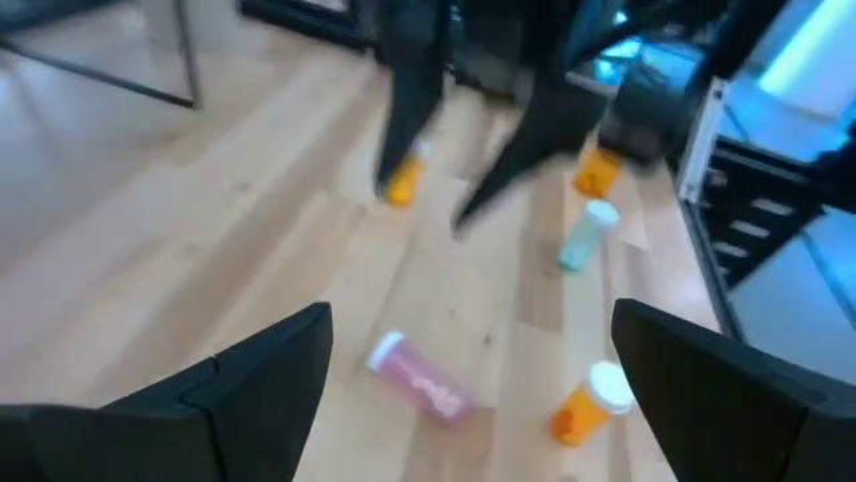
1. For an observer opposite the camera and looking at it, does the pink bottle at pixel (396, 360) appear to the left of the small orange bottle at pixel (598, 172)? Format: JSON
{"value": "no"}
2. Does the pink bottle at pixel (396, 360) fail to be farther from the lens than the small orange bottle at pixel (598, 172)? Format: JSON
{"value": "yes"}
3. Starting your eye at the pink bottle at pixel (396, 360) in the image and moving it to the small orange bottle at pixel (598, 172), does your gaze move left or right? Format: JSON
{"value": "right"}
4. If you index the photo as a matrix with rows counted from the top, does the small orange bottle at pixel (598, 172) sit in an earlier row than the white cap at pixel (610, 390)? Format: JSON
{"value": "yes"}
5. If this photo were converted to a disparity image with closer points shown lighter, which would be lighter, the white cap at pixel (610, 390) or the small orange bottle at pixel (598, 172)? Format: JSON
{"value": "the white cap"}
